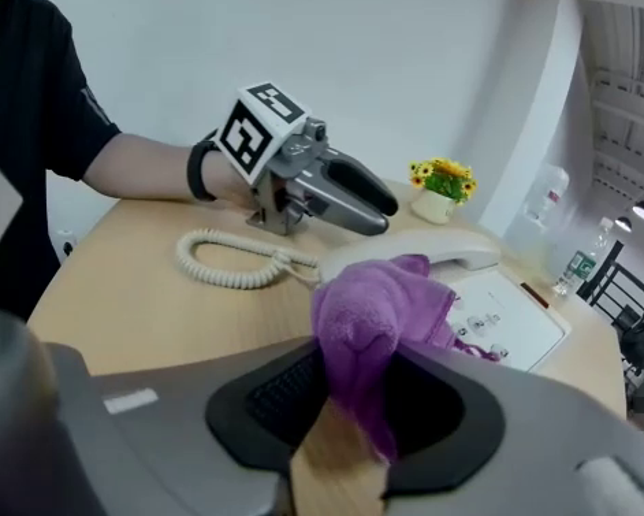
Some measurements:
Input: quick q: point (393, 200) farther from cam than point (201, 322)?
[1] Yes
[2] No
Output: 1
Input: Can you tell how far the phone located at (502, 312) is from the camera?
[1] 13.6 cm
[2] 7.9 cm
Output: 1
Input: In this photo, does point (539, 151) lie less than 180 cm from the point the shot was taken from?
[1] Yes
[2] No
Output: 1
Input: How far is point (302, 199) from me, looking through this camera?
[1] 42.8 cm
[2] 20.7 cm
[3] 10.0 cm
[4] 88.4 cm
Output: 2
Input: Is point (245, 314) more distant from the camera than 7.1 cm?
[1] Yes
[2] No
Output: 1
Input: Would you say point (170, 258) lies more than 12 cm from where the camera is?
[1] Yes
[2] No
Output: 1
